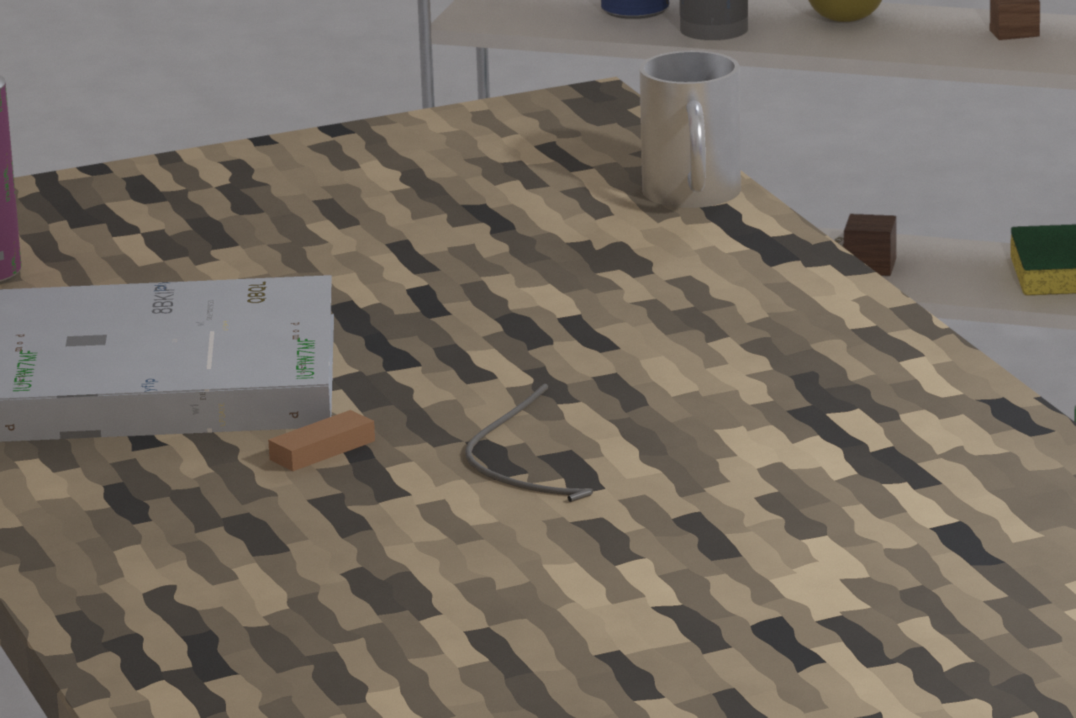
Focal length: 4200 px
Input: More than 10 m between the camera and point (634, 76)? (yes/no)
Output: no
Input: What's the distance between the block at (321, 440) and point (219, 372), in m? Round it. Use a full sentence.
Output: The real-world distance between the block at (321, 440) and point (219, 372) is approximately 0.1 m.
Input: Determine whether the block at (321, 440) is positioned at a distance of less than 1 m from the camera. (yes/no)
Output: no
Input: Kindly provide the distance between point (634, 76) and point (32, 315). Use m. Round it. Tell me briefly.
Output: Straight-line distance, point (634, 76) to point (32, 315): 2.8 m.
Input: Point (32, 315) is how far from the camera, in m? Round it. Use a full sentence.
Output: The distance between the camera and point (32, 315) comes out to 2.6 m.
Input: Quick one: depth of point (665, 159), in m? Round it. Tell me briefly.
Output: The camera sees point (665, 159) at a depth of 2.8 m.
